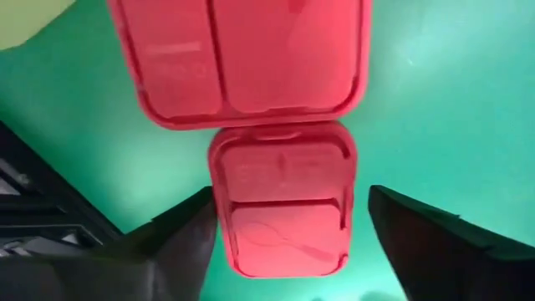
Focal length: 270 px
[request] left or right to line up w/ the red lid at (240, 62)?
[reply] Left.
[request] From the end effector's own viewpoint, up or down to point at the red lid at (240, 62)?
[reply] Up.
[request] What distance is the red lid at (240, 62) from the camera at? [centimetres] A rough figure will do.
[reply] 7 cm.
